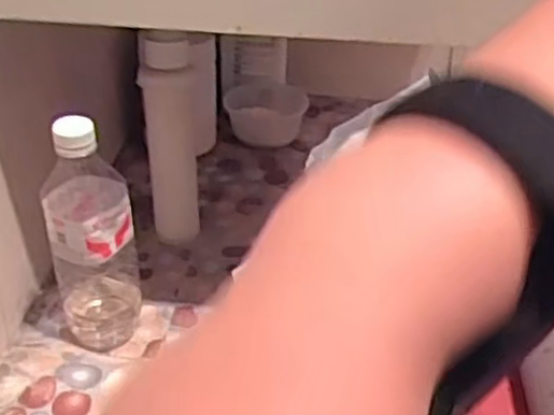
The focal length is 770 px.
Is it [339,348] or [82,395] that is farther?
[82,395]

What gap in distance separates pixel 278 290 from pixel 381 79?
3.607 ft

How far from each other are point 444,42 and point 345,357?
0.775 meters

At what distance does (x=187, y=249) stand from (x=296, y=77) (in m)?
0.401

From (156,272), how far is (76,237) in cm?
20.2

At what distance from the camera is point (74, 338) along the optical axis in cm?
75.2

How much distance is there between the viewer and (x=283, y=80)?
1182mm

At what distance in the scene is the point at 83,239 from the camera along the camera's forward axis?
0.657 m

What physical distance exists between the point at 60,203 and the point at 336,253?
567 mm

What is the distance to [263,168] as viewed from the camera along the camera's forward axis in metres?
1.062

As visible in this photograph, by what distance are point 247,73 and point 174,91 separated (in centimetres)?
33.1

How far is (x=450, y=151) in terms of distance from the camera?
17.1 centimetres

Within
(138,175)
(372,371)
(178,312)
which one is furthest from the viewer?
(138,175)

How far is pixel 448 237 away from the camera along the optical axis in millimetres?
164

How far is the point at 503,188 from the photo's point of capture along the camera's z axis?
0.537 feet

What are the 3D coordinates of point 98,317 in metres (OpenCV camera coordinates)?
(-0.173, 0.107, 0.752)

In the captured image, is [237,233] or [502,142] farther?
[237,233]

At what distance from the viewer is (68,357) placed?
0.736 metres

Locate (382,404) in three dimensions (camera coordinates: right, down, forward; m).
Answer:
(0.021, 0.040, 0.153)

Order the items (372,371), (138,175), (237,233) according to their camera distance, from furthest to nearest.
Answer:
(138,175) → (237,233) → (372,371)

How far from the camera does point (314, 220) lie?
175 millimetres

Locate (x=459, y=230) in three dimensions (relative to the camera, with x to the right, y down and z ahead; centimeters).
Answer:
(3.9, 0.5, 16.3)
